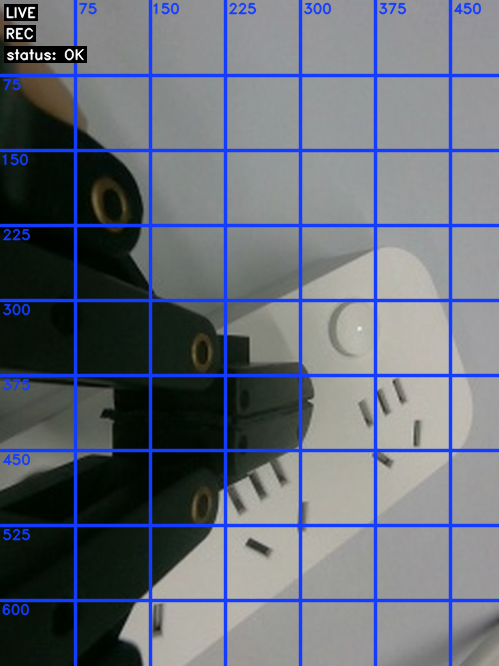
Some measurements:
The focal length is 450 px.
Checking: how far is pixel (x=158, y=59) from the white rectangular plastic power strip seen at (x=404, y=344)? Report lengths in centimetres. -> Roughly 10.8cm.
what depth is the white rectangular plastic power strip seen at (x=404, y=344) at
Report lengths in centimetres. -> Roughly 13.1cm.
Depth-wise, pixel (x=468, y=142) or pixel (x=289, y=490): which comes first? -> Pixel (x=289, y=490).
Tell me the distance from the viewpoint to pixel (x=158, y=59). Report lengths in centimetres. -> Roughly 13.5cm.
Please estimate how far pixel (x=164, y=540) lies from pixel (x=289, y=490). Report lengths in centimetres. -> Roughly 5.6cm.
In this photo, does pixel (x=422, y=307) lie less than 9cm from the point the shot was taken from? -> No.
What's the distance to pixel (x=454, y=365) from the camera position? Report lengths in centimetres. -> Roughly 13.9cm.
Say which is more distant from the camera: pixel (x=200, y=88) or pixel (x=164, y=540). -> Pixel (x=200, y=88).
